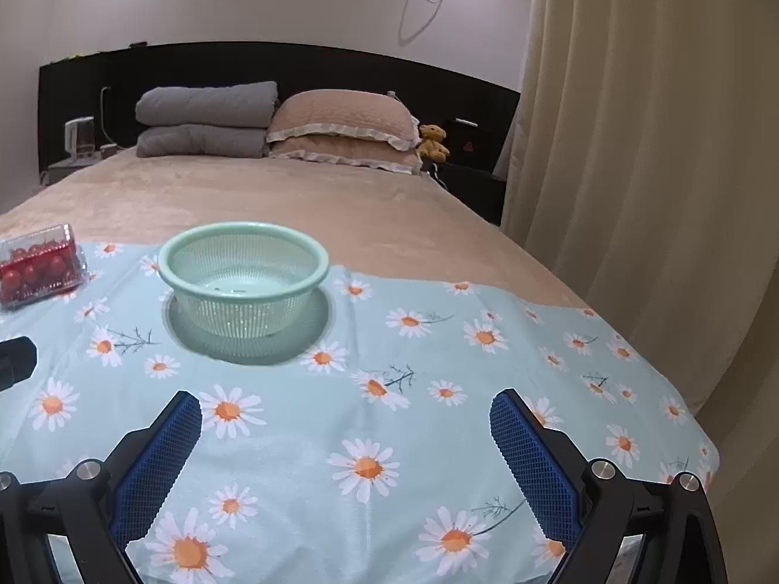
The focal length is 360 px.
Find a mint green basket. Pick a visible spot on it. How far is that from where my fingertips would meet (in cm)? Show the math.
Where the fingertips would meet: pixel (343, 392), depth ≈ 12.9 cm
Mint green basket: pixel (242, 280), depth ≈ 51.5 cm
Forward = object depth − fingertip depth = 51.5 − 12.9 = 38.6 cm
Right of the fingertips ≈ -14.4 cm
Down from the fingertips ≈ -5.5 cm
Total distance = √(forward² + right² + down²) = √(38.6² + (-14.4)² + (-5.5)²) = 41.6 cm
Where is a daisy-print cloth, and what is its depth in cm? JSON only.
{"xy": [347, 491], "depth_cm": 25.6}
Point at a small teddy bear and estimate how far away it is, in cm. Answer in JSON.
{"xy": [431, 134], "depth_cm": 178.4}
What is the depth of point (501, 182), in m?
1.736
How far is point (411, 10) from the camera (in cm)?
154.2
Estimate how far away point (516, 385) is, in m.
0.369
